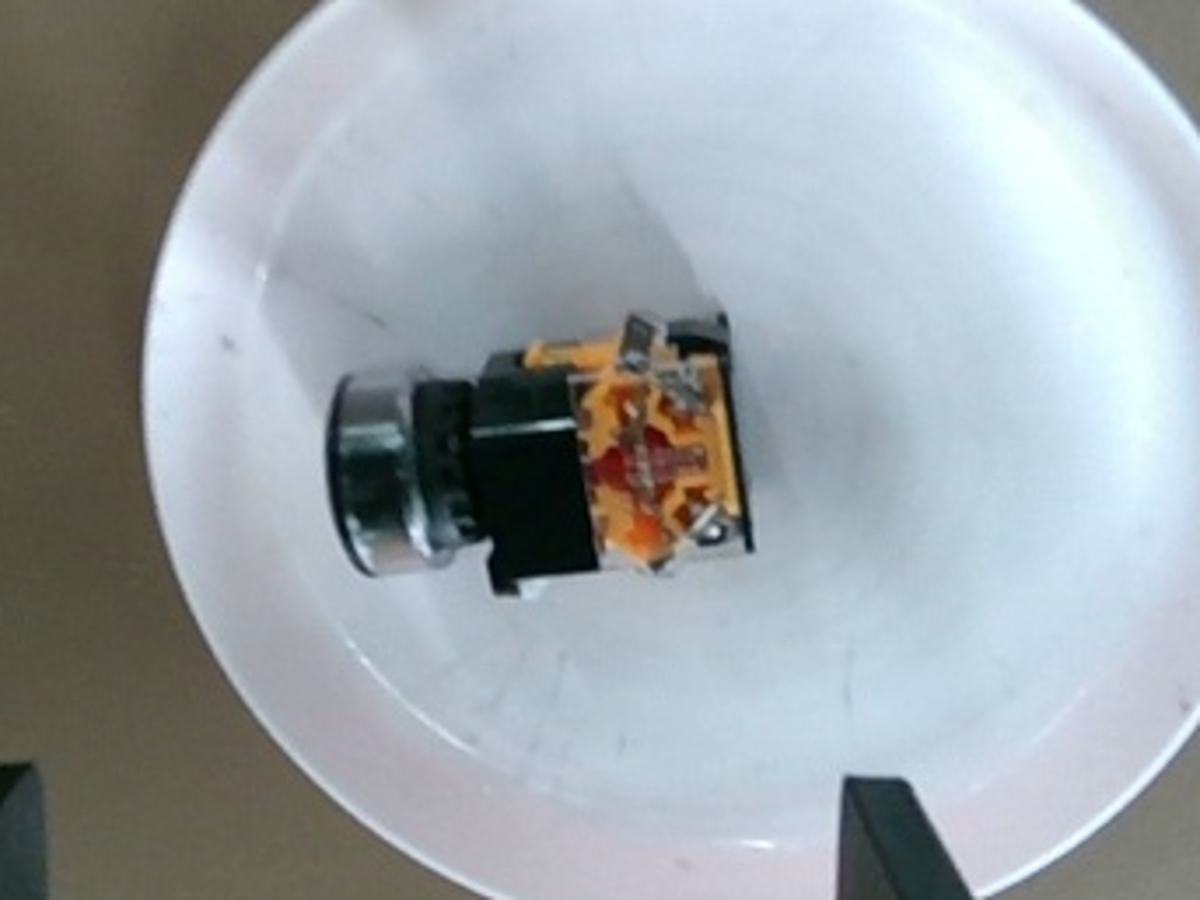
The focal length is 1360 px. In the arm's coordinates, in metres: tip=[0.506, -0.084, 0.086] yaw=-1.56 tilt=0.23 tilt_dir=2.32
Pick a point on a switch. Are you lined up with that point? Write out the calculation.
Switch: at (544, 457)
Where the gripper would land: (533, 594)
Error right in the picture ~ 0.001 m
Error up in the picture ~ 0.024 m
Picture right, in the arm's axes = (cos(yaw), sin(yaw)) = (cos(-1.56), sin(-1.56)) = (0.011, -1.000)
Picture up, in the arm's axes = (-sin(yaw), cos(yaw)) = (1.000, 0.011)
Move = error right * picture right + error up * picture up = 0.001 * (0.011, -1.000) + 0.024 * (1.000, 0.011) = (0.024, -0.001) m
Goal = tip + move = (0.506, -0.084) + (0.024, -0.001) = (0.530, -0.085) m
Distance to move = sqrt(0.024**2 + (-0.001)**2) = 0.024 m
Lined up (within 0.02 m)? 0.024 >= 0.02, so no
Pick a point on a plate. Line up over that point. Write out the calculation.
Plate: at (995, 173)
Where the gripper would land: (533, 594)
Error right in the picture ~ 0.070 m
Error up in the picture ~ 0.065 m
Picture right, in the arm's axes = (cos(yaw), sin(yaw)) = (cos(-1.56), sin(-1.56)) = (0.011, -1.000)
Picture up, in the arm's axes = (-sin(yaw), cos(yaw)) = (1.000, 0.011)
Move = error right * picture right + error up * picture up = 0.070 * (0.011, -1.000) + 0.065 * (1.000, 0.011) = (0.066, -0.069) m
Goal = tip + move = (0.506, -0.084) + (0.066, -0.069) = (0.572, -0.153) m
Distance to move = sqrt(0.066**2 + (-0.069)**2) = 0.095 m
Already lined up (within 0.02 m)? 0.095 >= 0.02, so no
